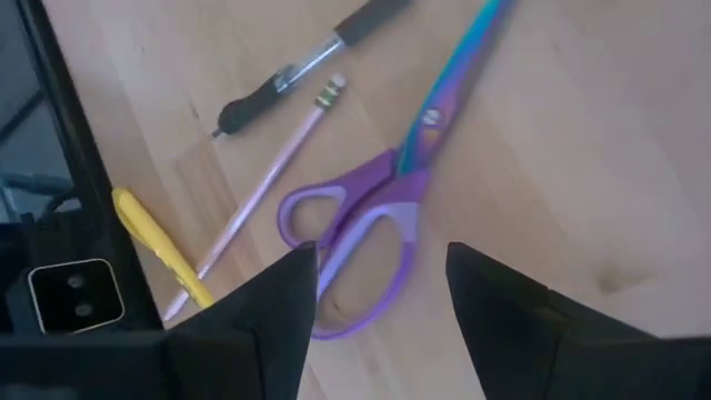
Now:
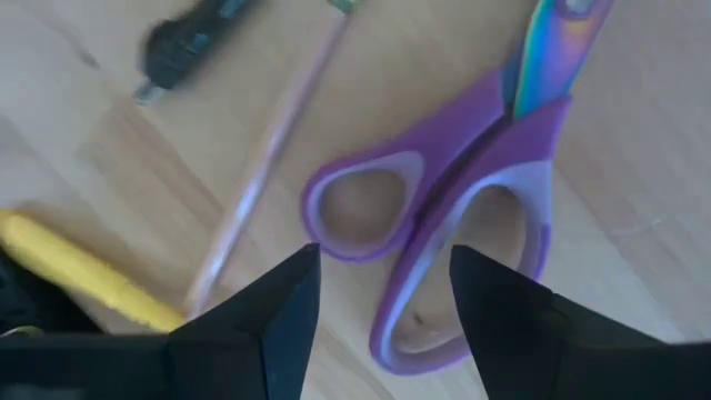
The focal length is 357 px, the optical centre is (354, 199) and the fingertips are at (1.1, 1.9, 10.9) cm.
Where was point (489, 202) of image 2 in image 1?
[383, 226]
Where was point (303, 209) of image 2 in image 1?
[278, 214]
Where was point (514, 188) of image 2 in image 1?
[394, 218]
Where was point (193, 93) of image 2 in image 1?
[243, 140]
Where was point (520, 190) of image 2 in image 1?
[396, 220]
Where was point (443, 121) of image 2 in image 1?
[359, 172]
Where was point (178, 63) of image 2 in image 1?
[236, 121]
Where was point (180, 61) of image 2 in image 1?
[238, 120]
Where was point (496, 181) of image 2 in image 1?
[384, 212]
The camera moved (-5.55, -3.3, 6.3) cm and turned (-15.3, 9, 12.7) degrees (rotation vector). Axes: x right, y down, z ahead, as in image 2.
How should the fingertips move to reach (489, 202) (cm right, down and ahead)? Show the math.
Match in image 1: (383, 226)
Lens distortion: small
Corrected for the turn = (383, 226) rotated by (15.3, -9, -12.7) degrees = (322, 129)
Disparity in x = 322 - 489 = -167 px
Pixels from centre = 322 - 354 = -32 px
Depth = (focal length * move right - pixels from centre * move ahead) / disparity = (357 * (-5.55) - (-32) * 6.3) / (-167) = (-1981.35 - (-201.6)) / (-167) = -1779.75 / (-167) = 10.7 cm
Right of the camera = (x - centre x) * depth / focal length = (489 - 354) * 10.7 / 357 = 4.0 cm
Down from the camera = (y - centre y) * depth / focal length = (202 - 199) * 10.7 / 357 = 0.1 cm
Offset = (right, down, depth) - fingertips = (4.0, 0.1, 10.7) - (1.1, 1.9, 10.9) = (2.9, -1.8, -0.2) cm
Between the fingers? maybe
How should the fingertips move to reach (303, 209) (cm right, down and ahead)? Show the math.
Match in image 1: (278, 214)
Lens distortion: small
Corrected for the turn = (278, 214) rotated by (15.3, -9, -12.7) degrees = (210, 141)
Disparity in x = 210 - 303 = -93 px
Pixels from centre = 210 - 354 = -144 px
Depth = (focal length * move right - pixels from centre * move ahead) / disparity = (357 * (-5.55) - (-144) * 6.3) / (-93) = (-1981.35 - (-907.2)) / (-93) = -1074.15 / (-93) = 11.6 cm
Right of the camera = (x - centre x) * depth / focal length = (303 - 354) * 11.6 / 357 = -1.7 cm
Down from the camera = (y - centre y) * depth / focal length = (209 - 199) * 11.6 / 357 = 0.3 cm
Offset = (right, down, depth) - fingertips = (-1.7, 0.3, 11.6) - (1.1, 1.9, 10.9) = (-2.8, -1.6, 0.7) cm
Between the fingers? maybe
